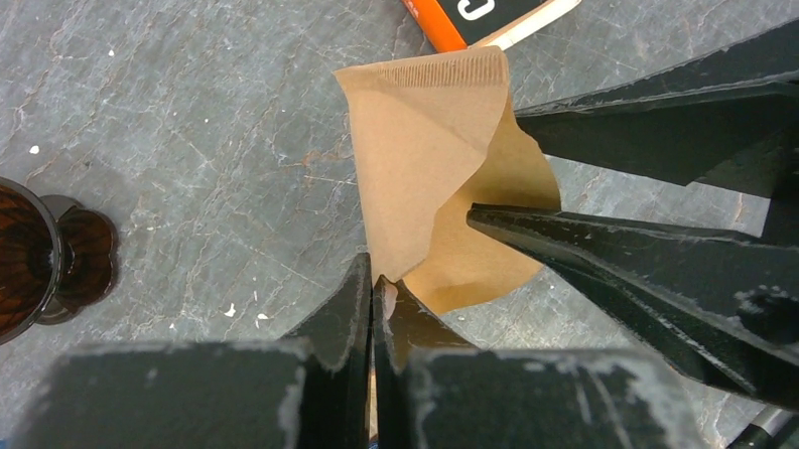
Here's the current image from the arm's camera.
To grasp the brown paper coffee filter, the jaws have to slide right.
